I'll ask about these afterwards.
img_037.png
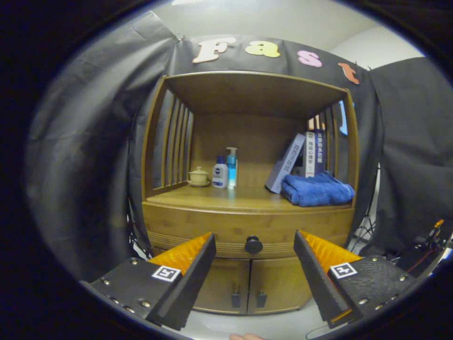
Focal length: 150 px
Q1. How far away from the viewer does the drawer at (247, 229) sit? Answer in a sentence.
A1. The drawer at (247, 229) appears at a camera distance of 301 mm.

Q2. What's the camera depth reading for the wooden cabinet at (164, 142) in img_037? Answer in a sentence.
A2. From where the picture was taken, the wooden cabinet at (164, 142) in img_037 is about 437 mm away.

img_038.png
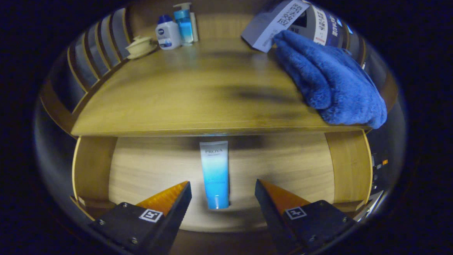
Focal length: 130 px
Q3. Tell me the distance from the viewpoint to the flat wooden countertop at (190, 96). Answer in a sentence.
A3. The depth of the flat wooden countertop at (190, 96) is 122 mm.

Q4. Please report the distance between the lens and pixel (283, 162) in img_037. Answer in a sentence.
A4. The image puts pixel (283, 162) in img_037 at a depth of 511 mm.

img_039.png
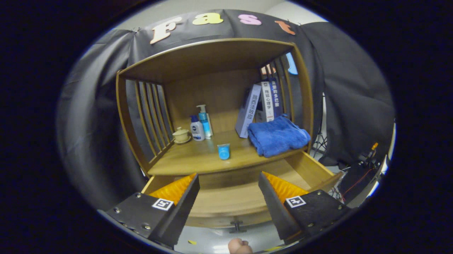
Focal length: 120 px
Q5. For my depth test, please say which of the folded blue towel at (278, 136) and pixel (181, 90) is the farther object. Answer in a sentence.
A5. Of the folded blue towel at (278, 136) and pixel (181, 90), the one farther from the camera is pixel (181, 90).

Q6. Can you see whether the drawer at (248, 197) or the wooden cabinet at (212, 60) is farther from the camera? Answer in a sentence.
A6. As for the drawer at (248, 197) and the wooden cabinet at (212, 60), the farther away is the wooden cabinet.

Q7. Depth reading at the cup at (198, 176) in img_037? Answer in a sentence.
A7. The range from the camera to the cup at (198, 176) in img_037 is 585 mm.

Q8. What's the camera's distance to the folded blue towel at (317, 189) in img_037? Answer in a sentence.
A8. Relative to the camera, the folded blue towel at (317, 189) in img_037 sits at a depth of 309 mm.

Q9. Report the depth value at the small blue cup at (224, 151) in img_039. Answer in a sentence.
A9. Judging by eye, the small blue cup at (224, 151) in img_039 is 328 mm from the camera.

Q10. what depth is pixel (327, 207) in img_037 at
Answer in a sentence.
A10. Seen from the camera, pixel (327, 207) in img_037 lies at a depth of 302 mm.

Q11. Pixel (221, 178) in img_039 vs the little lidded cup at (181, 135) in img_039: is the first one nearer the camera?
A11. Yes.

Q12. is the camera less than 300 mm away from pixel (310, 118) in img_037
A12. No.

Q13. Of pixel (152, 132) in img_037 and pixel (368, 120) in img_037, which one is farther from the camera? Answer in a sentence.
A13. Comparing pixel (368, 120) in img_037 with pixel (152, 132) in img_037, the object at greater depth is pixel (368, 120) in img_037.

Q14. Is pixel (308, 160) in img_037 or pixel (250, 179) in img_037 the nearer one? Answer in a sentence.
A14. Comparing how far pixel (308, 160) in img_037 and pixel (250, 179) in img_037 are from the camera, the nearer is pixel (308, 160) in img_037.

